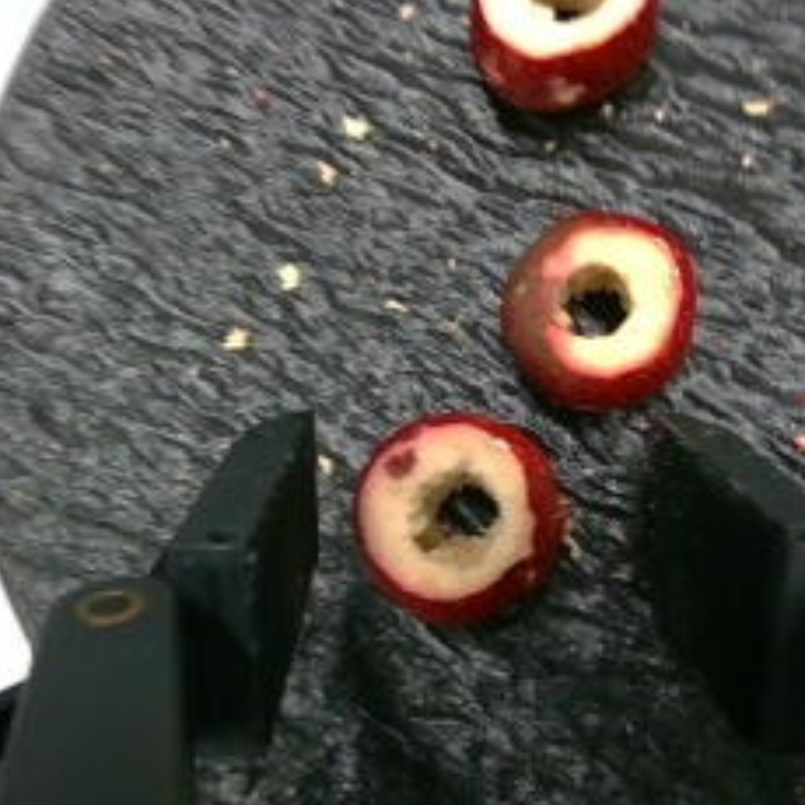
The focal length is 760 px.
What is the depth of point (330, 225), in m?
0.136
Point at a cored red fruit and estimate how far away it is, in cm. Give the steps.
Pixel: (460, 502)
Endpoints: (364, 562), (552, 468)
Span in the image = sqrt((552 - 364)**2 + (562 - 468)**2) = 210 px
Real span ~ 3.0 cm
Distance = focal length * real span / span in the image = 760 * 3.0 / 210 = 10.9 cm
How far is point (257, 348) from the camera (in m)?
0.135
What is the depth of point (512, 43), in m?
0.114
